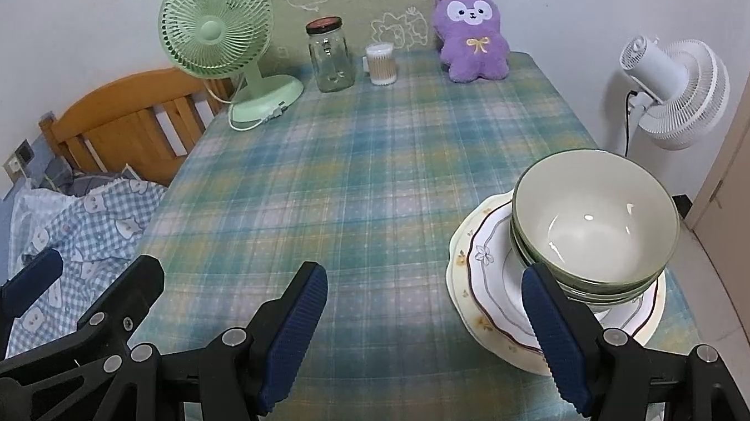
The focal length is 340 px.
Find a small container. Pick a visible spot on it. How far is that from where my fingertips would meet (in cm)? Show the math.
Where the fingertips would meet: at (426, 273), depth ≈ 12.9 cm
Small container: at (382, 64), depth ≈ 62.6 cm
Forward = object depth − fingertip depth = 62.6 − 12.9 = 49.7 cm
Right of the fingertips ≈ -8.1 cm
Down from the fingertips ≈ -25.5 cm
Total distance = √(forward² + right² + down²) = √(49.7² + (-8.1)² + (-25.5)²) = 56.4 cm
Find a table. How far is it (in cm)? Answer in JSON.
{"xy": [371, 188], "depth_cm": 44.0}
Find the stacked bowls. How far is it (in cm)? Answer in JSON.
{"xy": [596, 230], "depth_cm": 25.3}
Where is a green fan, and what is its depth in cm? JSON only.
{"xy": [218, 33], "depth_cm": 44.3}
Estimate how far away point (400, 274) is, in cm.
34.1
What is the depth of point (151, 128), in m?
0.769
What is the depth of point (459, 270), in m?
0.292
